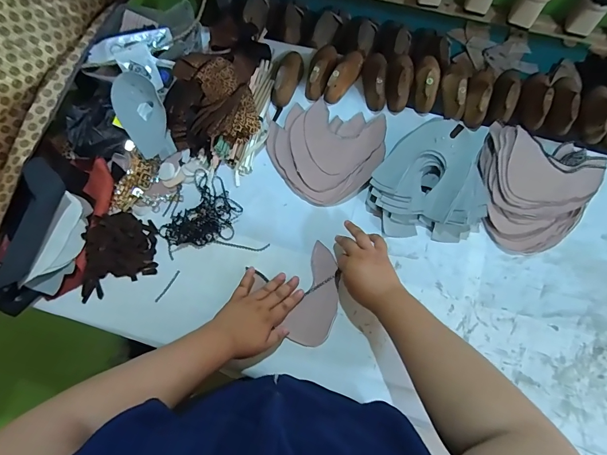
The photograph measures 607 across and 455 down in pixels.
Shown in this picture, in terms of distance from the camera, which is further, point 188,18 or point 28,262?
point 188,18

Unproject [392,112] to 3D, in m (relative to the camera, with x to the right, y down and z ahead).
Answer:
(0.186, -0.240, 0.723)

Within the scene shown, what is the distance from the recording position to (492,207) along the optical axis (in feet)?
2.052

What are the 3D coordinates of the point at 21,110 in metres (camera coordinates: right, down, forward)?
(-0.557, -0.232, 0.685)

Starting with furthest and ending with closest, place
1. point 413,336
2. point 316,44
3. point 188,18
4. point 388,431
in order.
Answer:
point 316,44 > point 188,18 > point 413,336 > point 388,431

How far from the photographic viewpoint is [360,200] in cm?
66.9

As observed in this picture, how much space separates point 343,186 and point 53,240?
53.9 cm

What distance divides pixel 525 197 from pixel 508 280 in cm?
15.0

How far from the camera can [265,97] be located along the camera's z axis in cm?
72.7

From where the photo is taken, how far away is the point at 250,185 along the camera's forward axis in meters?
0.694

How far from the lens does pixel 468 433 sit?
0.355m

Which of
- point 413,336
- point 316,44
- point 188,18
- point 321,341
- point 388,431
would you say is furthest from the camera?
point 316,44

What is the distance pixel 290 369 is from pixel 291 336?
0.054 metres

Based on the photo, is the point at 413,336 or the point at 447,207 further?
the point at 447,207

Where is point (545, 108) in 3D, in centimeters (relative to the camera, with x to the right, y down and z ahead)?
(46.5, -22.8, 66.6)

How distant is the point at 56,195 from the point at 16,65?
24.1 cm

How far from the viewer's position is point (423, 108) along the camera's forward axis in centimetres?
70.1

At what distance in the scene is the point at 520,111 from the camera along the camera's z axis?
2.392 ft

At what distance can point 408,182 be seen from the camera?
2.068ft

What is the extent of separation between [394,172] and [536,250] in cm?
29.4

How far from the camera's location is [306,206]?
0.671 m

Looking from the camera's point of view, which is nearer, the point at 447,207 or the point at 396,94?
the point at 447,207

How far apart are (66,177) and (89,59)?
0.802ft
